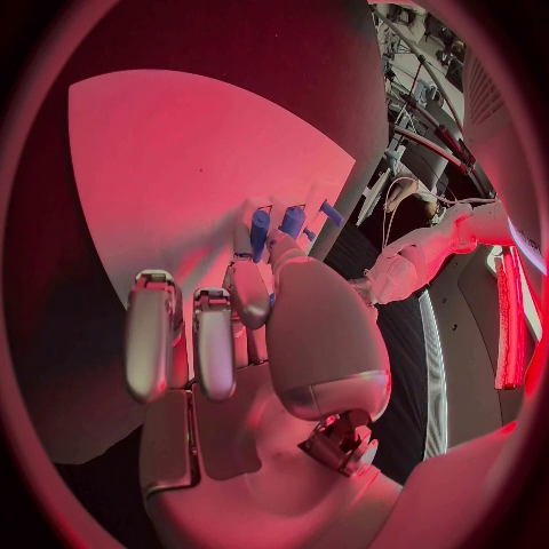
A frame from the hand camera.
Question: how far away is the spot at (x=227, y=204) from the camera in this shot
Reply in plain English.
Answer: Somewhere near 11.1 cm.

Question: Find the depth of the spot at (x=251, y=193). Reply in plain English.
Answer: 12.3 cm or so.

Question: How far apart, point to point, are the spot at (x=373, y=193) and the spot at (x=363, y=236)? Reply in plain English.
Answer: 100.3 cm

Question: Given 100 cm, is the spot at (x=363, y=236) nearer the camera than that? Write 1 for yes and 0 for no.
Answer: 0

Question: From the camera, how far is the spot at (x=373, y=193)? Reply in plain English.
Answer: That's 122.8 cm.

